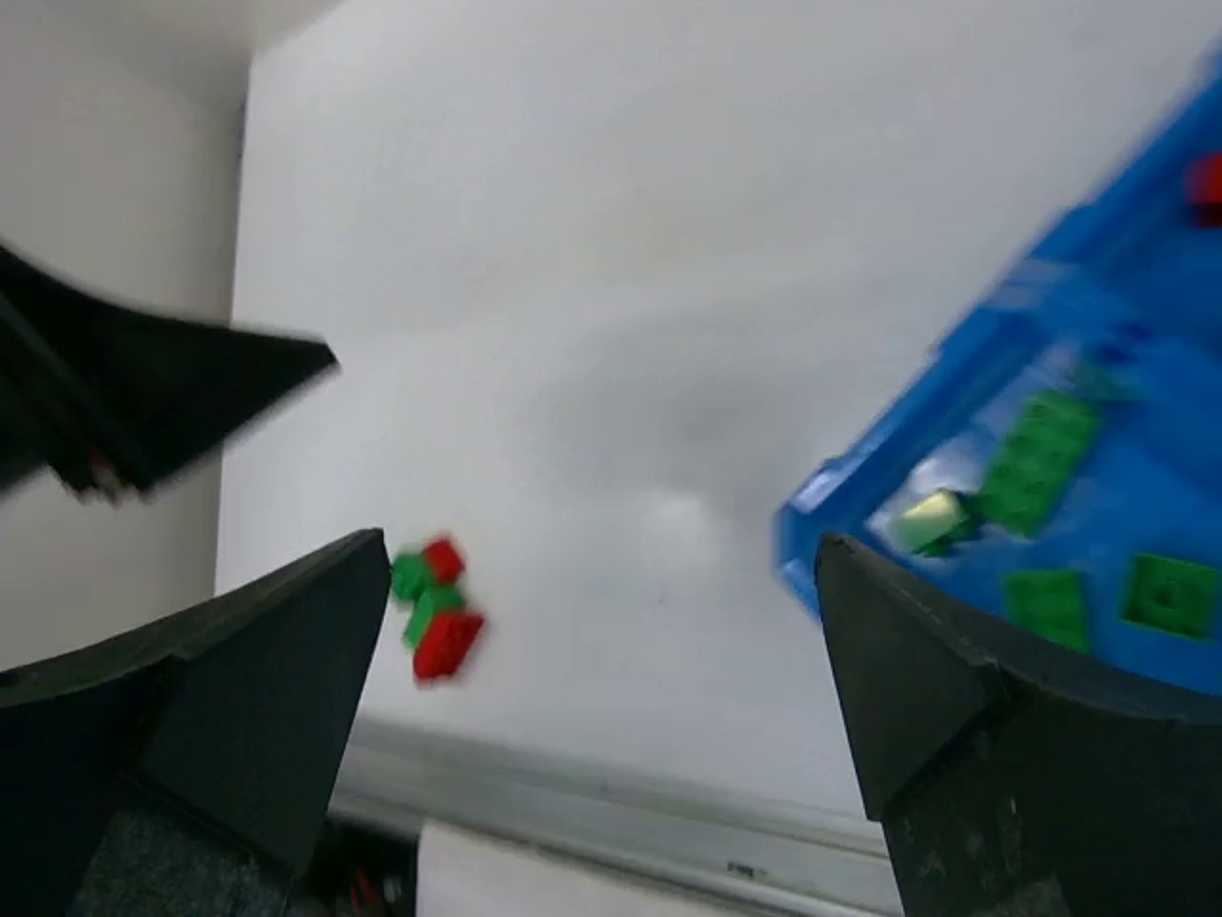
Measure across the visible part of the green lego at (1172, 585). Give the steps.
Real span ≈ 3.1 cm
Edges: (1162, 629), (1178, 560)
Apparent span = sqrt((1178 - 1162)^2 + (629 - 560)^2) = 71 px
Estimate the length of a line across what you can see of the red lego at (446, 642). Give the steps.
Real span ≈ 5.8 cm
Edges: (428, 678), (463, 610)
Apparent span = sqrt((463 - 428)^2 + (678 - 610)^2) = 76 px
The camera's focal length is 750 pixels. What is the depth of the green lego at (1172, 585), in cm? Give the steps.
Distance from the camera = focal length * real span / apparent span = 750 * 3.1 / 71 = 32.7 cm
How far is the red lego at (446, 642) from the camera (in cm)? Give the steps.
Distance from the camera = focal length * real span / apparent span = 750 * 5.8 / 76 = 57.2 cm
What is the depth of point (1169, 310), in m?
0.334
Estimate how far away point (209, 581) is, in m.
0.831
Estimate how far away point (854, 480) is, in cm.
36.1
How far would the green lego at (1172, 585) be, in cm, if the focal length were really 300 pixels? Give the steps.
Distance from the camera = focal length * real span / apparent span = 300 * 3.1 / 71 = 13.1 cm
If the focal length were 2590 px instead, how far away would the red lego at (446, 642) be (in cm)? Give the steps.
Distance from the camera = focal length * real span / apparent span = 2590 * 5.8 / 76 = 197.7 cm
